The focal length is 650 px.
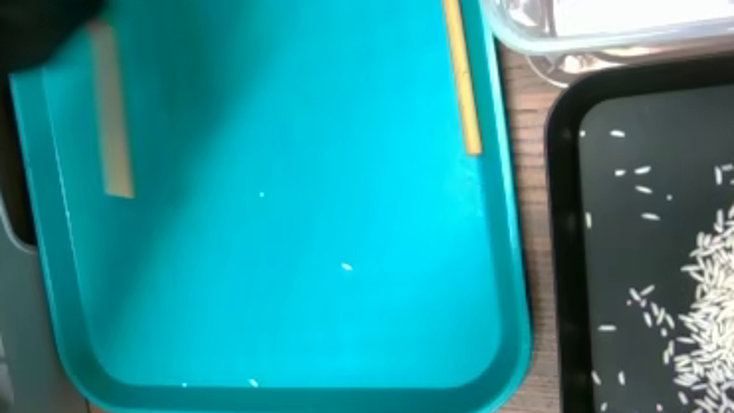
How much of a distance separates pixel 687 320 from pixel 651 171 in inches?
2.56

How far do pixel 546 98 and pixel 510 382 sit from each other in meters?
0.13

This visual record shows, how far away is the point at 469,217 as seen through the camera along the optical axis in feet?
1.04

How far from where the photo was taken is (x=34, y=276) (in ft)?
1.31

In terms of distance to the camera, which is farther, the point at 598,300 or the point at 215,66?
the point at 215,66

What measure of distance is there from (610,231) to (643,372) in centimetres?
6.4

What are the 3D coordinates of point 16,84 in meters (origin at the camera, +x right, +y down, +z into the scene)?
(-0.227, -0.080, 0.395)

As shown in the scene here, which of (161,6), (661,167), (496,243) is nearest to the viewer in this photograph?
(661,167)

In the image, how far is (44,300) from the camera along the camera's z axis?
404 millimetres

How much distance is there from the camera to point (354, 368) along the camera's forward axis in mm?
347

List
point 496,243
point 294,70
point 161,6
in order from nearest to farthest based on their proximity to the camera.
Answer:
point 496,243, point 294,70, point 161,6

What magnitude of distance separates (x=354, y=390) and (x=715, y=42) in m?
0.23

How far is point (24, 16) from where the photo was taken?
0.21 meters

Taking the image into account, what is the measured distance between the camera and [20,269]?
15.44 inches

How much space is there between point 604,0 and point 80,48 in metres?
0.30

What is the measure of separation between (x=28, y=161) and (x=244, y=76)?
16.4 centimetres

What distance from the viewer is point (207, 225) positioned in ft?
1.22

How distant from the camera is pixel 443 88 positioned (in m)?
0.31

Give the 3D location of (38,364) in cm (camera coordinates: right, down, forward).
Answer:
(-21.3, 10.3, 39.4)

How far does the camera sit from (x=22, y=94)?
39.7cm

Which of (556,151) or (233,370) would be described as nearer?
(556,151)

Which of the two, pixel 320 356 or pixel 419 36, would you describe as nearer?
pixel 419 36

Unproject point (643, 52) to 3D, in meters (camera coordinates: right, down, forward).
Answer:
(0.114, -0.064, 0.282)
